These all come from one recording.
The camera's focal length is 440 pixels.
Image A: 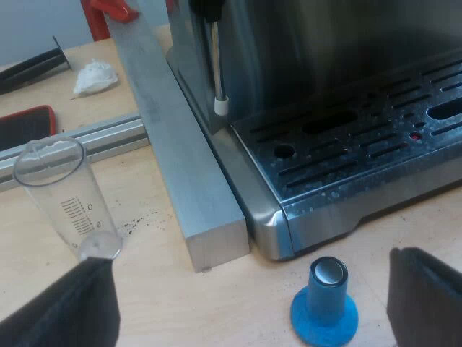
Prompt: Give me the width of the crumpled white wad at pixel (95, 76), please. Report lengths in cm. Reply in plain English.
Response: Close to 5.3 centimeters.

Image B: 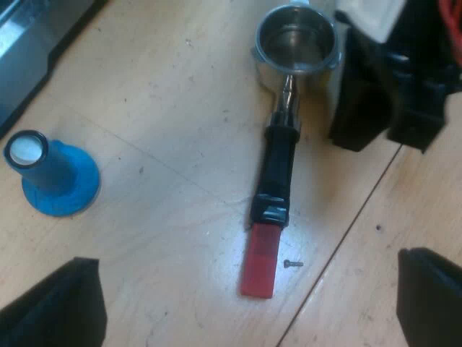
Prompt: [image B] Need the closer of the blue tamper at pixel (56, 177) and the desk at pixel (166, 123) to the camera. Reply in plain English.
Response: The blue tamper is closest.

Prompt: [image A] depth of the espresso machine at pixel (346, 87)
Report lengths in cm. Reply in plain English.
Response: Roughly 44.6 centimeters.

